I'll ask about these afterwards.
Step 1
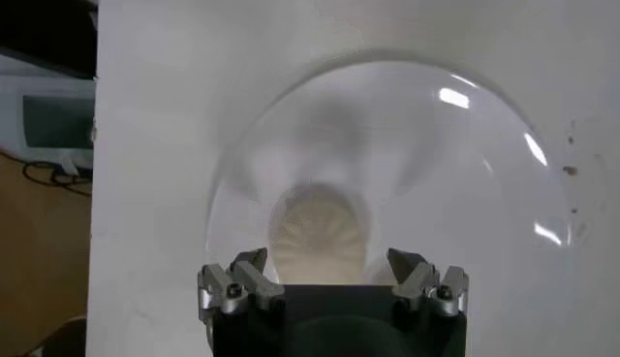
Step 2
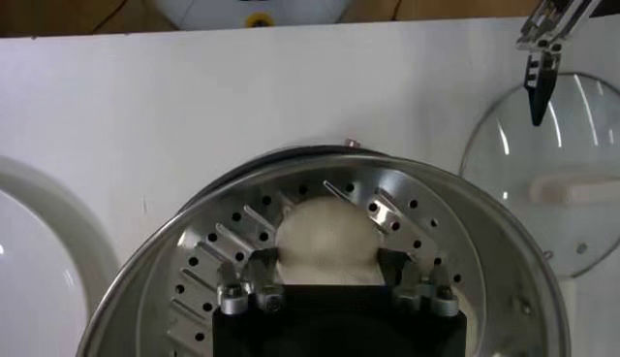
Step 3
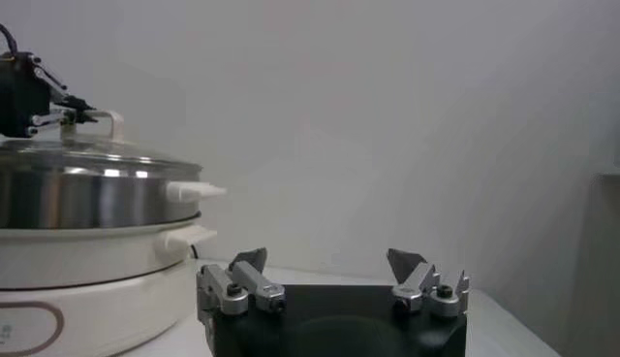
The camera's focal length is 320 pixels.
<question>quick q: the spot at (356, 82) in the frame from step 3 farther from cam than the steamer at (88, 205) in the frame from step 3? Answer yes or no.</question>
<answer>Yes</answer>
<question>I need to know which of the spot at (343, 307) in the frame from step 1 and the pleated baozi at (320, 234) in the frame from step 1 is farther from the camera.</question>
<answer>The pleated baozi at (320, 234) in the frame from step 1</answer>
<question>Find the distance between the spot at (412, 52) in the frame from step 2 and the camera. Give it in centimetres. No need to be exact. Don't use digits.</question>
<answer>Thirty-eight centimetres</answer>
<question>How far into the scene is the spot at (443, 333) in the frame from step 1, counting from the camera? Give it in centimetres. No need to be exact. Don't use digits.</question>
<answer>Thirteen centimetres</answer>
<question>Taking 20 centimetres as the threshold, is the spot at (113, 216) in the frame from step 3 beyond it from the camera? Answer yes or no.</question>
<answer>Yes</answer>
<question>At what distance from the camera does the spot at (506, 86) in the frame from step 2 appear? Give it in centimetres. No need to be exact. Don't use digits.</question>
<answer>Forty-one centimetres</answer>
